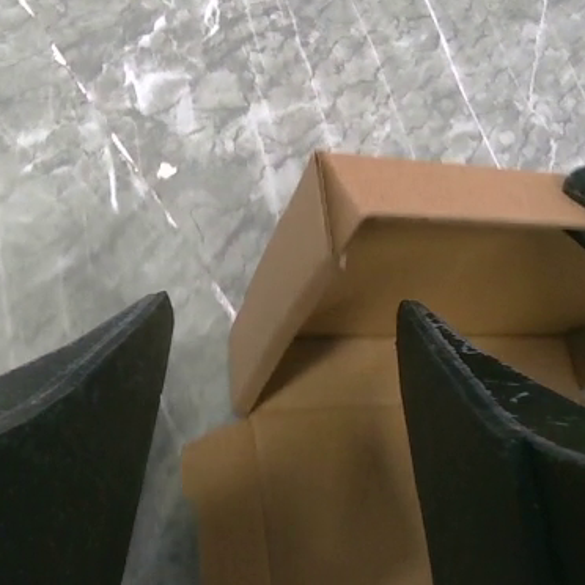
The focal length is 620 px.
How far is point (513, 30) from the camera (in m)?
0.309
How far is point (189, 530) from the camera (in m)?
0.162
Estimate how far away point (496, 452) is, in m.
0.069
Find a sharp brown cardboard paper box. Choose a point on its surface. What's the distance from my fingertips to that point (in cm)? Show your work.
Where the fingertips would meet: at (281, 313), depth ~ 14.9 cm
Sharp brown cardboard paper box: at (302, 494), depth ~ 17.3 cm
Forward = object depth - fingertip depth = 17.3 - 14.9 = 2.4 cm
Right of the fingertips ~ 0.5 cm
Down from the fingertips ~ 5.4 cm
Straight-line distance = sqrt(forward**2 + right**2 + down**2) = sqrt(2.4**2 + 0.5**2 + 5.4**2) = 5.9 cm
